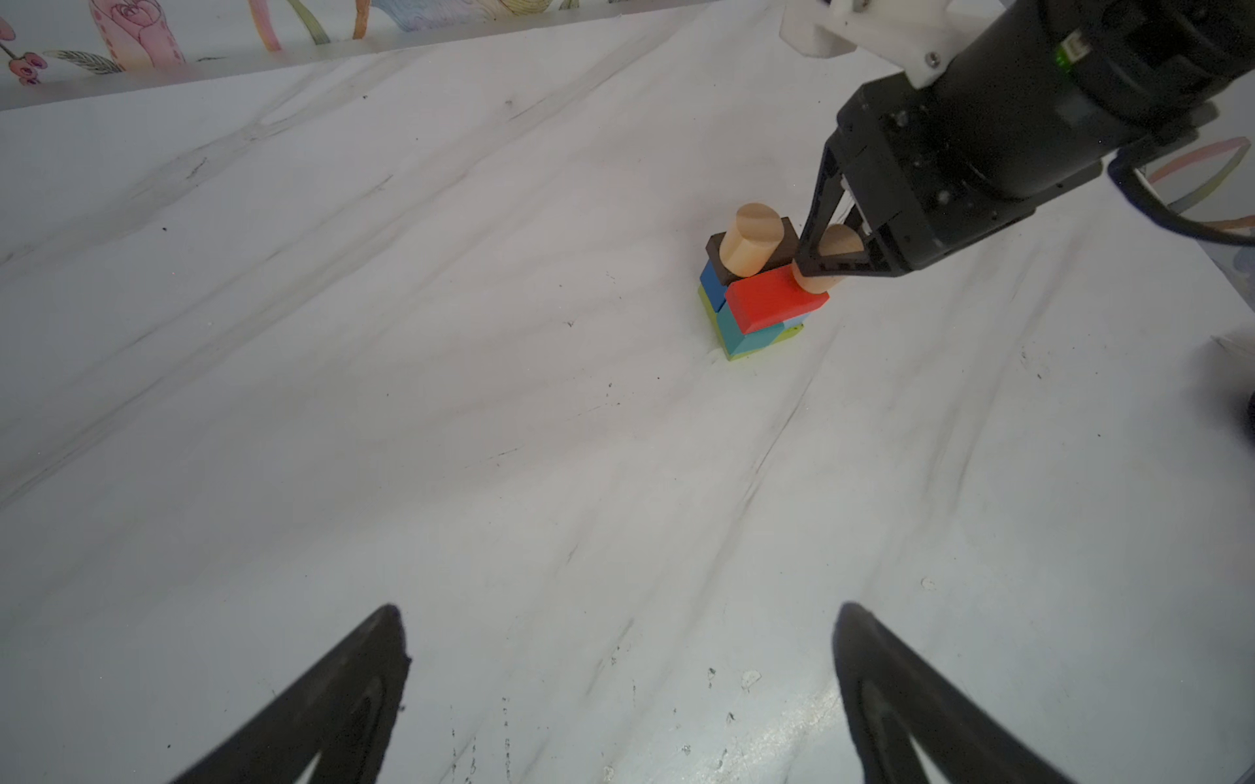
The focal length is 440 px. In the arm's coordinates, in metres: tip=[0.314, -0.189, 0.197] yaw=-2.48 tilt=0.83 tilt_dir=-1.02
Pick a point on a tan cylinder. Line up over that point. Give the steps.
Tan cylinder: at (755, 232)
Going straight down, the gripper lands at: (580, 585)
Error right in the picture ≈ 0.095 m
Error up in the picture ≈ 0.181 m
Picture right, in the arm's axes = (cos(yaw), sin(yaw)) = (cos(-2.48), sin(-2.48)) = (-0.789, -0.614)
Picture up, in the arm's axes = (-sin(yaw), cos(yaw)) = (0.614, -0.789)
Move = error right × picture right + error up × picture up = 0.095 × (-0.789, -0.614) + 0.181 × (0.614, -0.789) = (0.036, -0.201) m
New position = tip + move = (0.314, -0.189) + (0.036, -0.201) = (0.350, -0.390) m
Distance to move = √(0.036² + (-0.201)²) = 0.204 m
Lined up to begin with (within 0.02 m)? 0.204 ≥ 0.02, so no
